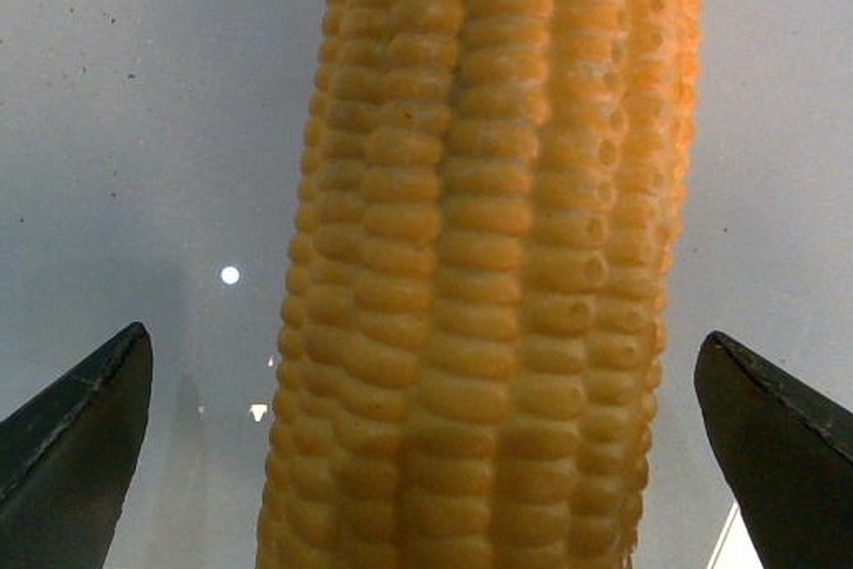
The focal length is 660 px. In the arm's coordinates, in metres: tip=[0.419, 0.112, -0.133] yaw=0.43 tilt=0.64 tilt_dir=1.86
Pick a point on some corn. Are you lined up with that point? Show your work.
Corn: at (503, 214)
Going straight down, the gripper lands at: (420, 351)
Error right in the image ≈ 0.001 m
Error up in the image ≈ 0.017 m
Image right, in the arm's axes = (cos(yaw), sin(yaw)) = (cos(0.43), sin(0.43)) = (0.909, 0.417)
Image up, in the arm's axes = (-sin(yaw), cos(yaw)) = (-0.417, 0.909)
Move = error right × image right + error up × image up = 0.001 × (0.909, 0.417) + 0.017 × (-0.417, 0.909) = (-0.006, 0.016) m
Goal = tip + move = (0.419, 0.112) + (-0.006, 0.016) = (0.413, 0.128) m
Distance to move = √((-0.006)² + 0.016²) = 0.017 m
Lined up (within 0.02 m)? 0.017 < 0.02, so yes
